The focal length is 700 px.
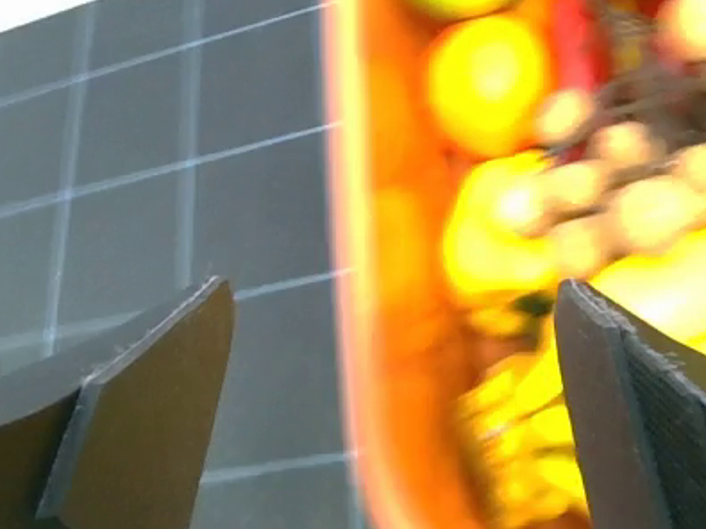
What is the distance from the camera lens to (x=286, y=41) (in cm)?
51.4

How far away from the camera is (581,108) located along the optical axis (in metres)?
0.28

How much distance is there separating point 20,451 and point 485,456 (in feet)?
0.73

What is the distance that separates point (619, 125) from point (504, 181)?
0.288 ft

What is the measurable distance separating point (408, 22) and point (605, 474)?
0.939 feet

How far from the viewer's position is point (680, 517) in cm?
8.7

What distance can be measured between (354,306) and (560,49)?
174 mm

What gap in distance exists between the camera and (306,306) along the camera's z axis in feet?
1.43

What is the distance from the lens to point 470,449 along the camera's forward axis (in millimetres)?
276

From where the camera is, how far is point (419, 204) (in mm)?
315

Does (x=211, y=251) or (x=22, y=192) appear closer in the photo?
(x=211, y=251)

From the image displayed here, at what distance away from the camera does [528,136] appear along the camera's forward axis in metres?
0.34

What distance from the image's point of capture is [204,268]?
18.51 inches

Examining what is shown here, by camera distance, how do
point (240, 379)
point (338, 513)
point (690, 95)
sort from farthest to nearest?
point (240, 379) > point (338, 513) > point (690, 95)

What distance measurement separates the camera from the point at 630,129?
0.791 feet

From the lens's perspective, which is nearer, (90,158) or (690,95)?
(690,95)

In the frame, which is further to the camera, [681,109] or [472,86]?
[472,86]

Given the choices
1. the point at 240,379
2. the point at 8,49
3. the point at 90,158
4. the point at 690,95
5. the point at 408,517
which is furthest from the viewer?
the point at 8,49

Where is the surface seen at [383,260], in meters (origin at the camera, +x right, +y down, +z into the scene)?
(0.012, -0.002, 0.259)

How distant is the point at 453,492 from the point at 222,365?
13.9cm

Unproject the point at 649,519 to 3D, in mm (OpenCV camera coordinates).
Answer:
(42, 36, 97)

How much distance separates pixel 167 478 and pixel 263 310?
0.33 m

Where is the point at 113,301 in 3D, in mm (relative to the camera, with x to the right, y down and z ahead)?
(-161, 24, 487)
